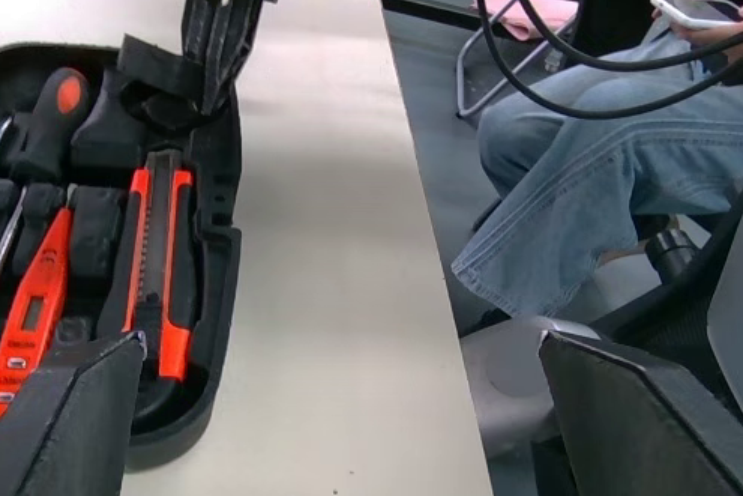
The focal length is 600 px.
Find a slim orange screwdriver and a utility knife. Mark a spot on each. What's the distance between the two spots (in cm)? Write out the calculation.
Slim orange screwdriver: at (26, 320), depth ≈ 22.2 cm
Utility knife: at (164, 268), depth ≈ 24.3 cm
Gap in the image plane ≈ 5.2 cm
Depth gap = 24.3 - 22.2 = 2.1 cm
Distance = sqrt(gap in the image plane^2 + depth gap^2) = sqrt(5.2^2 + 2.1^2) = 5.6 cm
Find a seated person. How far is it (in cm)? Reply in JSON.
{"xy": [596, 154], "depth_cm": 77.3}
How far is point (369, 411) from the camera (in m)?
0.24
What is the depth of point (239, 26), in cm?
27.6
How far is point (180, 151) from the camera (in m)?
0.30
